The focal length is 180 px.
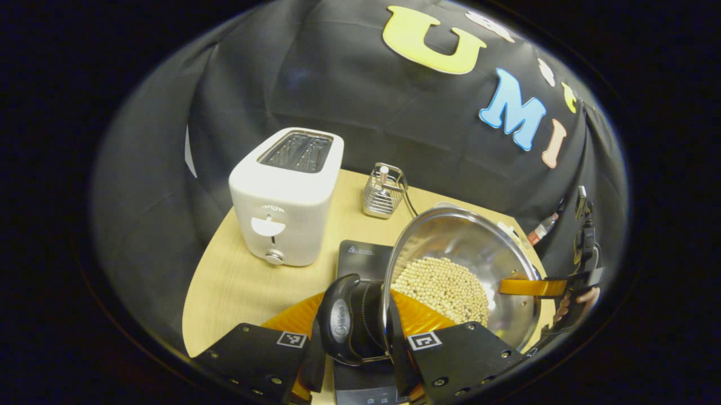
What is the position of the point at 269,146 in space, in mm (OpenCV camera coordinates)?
(-135, -102, 229)

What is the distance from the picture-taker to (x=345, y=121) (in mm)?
480

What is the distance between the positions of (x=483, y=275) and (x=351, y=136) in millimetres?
533

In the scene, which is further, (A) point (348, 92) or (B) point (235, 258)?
(A) point (348, 92)

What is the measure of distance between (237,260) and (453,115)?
2.352 feet

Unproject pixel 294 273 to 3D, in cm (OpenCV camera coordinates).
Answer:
(-11.4, 12.9, 27.6)

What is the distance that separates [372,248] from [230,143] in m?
0.610

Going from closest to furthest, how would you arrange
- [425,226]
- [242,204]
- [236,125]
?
[242,204] → [425,226] → [236,125]

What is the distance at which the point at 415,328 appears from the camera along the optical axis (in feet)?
0.266

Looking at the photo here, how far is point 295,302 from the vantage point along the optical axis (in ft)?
0.769

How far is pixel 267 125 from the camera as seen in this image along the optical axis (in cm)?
45.9

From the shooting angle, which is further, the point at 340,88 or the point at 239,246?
the point at 340,88

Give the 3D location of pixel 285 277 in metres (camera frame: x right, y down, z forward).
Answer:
(-0.126, 0.135, 0.264)

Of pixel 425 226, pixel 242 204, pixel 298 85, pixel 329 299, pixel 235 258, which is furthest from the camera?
pixel 298 85

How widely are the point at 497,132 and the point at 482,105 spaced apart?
0.462ft

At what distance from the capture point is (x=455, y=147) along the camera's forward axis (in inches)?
21.31

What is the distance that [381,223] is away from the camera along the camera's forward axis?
0.439m

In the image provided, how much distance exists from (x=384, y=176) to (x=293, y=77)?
1.396ft

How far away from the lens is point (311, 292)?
257 mm

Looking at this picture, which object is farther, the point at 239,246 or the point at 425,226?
the point at 239,246

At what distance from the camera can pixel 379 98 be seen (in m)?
0.431

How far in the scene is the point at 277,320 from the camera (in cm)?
8.3

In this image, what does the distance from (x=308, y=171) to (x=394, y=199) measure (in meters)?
0.264
